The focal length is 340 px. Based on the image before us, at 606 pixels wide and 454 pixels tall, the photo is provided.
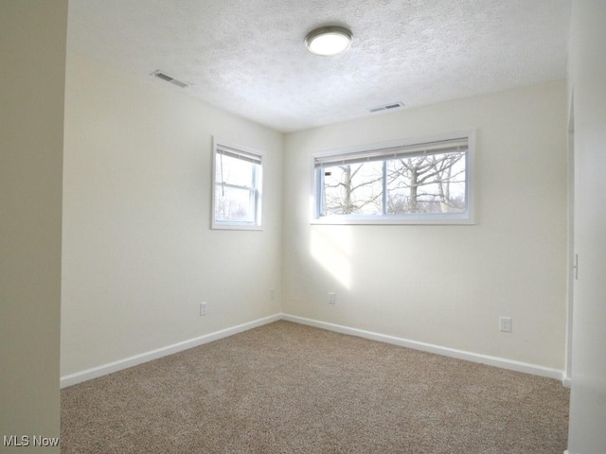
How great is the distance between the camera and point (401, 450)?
180cm

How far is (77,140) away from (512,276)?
12.1 feet

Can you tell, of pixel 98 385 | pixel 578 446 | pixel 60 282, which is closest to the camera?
pixel 60 282

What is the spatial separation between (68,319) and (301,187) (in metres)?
2.73

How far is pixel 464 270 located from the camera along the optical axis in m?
3.21

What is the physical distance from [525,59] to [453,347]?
248 cm

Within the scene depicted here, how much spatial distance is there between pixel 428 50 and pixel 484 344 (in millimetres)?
2514

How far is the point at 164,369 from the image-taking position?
2.82 metres

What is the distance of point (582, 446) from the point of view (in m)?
1.27

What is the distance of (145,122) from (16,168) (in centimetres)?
237

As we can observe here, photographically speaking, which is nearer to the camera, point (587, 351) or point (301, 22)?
point (587, 351)

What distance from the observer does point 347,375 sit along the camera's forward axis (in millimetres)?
2754

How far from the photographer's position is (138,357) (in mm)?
2939

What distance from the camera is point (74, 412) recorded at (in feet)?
6.93

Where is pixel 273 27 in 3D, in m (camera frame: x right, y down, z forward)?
(-0.19, -1.26, 2.19)

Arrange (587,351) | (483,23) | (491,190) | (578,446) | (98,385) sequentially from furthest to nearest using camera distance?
(491,190) > (98,385) > (483,23) > (578,446) > (587,351)

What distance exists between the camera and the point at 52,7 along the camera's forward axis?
3.06 feet

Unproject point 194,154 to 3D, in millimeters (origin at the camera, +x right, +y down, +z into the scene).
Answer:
(-1083, -723, 3443)

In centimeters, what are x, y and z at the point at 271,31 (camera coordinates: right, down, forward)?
(-20, -126, 222)

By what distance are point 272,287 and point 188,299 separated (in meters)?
1.23

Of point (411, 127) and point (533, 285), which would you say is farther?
point (411, 127)

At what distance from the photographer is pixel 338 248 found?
4.00 metres

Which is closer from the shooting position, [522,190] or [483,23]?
[483,23]
